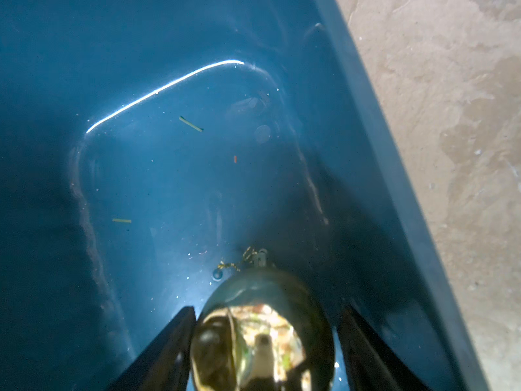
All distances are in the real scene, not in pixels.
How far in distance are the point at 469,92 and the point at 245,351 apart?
157 millimetres

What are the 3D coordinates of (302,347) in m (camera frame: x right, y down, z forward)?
(0.015, 0.049, 0.075)

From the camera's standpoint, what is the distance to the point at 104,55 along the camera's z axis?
114 mm

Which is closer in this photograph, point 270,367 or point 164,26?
point 270,367

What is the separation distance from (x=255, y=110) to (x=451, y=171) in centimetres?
10.9

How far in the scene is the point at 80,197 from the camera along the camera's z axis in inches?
5.31

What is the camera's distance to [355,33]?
0.400 feet

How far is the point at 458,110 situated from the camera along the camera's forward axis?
113mm

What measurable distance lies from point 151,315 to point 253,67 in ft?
0.478

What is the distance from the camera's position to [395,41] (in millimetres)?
118

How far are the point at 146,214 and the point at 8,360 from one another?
7.4 cm

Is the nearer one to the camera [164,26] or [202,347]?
[202,347]

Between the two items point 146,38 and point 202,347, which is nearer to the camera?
point 202,347

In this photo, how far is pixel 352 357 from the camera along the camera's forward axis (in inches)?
3.24

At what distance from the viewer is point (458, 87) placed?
0.113m

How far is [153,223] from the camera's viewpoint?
13.1 centimetres

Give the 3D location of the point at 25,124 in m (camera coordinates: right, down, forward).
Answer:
(-0.117, -0.033, 0.113)
